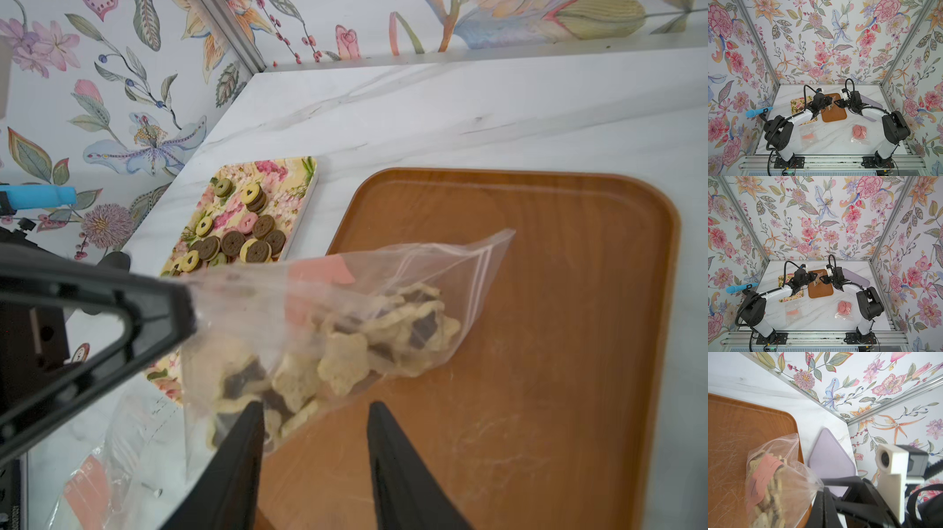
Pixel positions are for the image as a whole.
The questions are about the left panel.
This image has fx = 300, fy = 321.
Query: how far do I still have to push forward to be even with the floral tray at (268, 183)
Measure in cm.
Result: 34.7cm in the pointing direction.
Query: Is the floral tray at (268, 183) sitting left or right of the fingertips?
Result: Confirmed: left.
